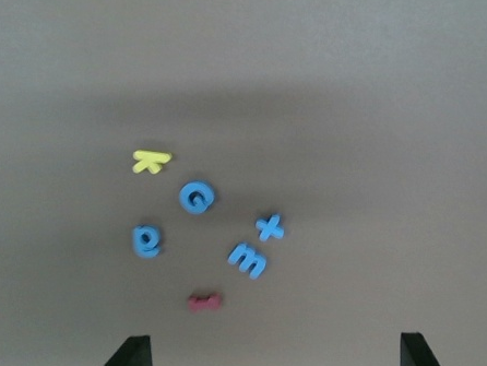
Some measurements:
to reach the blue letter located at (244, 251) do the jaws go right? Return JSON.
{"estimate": false}
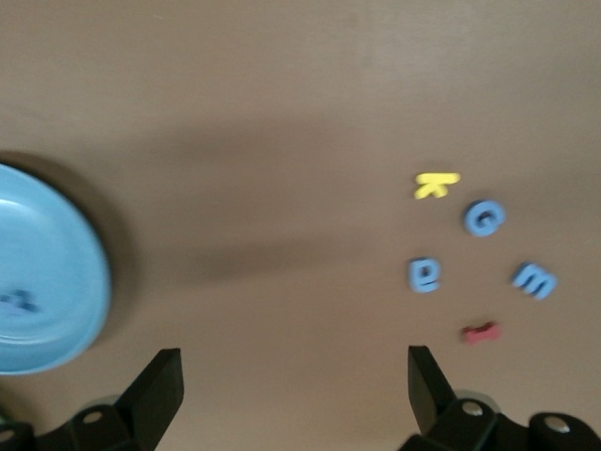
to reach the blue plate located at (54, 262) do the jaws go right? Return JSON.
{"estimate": false}
